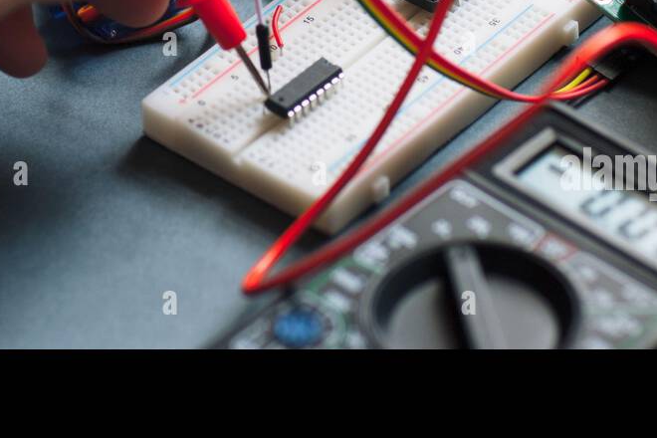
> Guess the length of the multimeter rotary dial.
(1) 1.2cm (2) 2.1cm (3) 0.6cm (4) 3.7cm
4
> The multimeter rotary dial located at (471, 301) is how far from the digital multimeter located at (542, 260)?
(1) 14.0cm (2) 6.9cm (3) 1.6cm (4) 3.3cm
3
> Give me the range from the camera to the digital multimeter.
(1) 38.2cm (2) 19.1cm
1
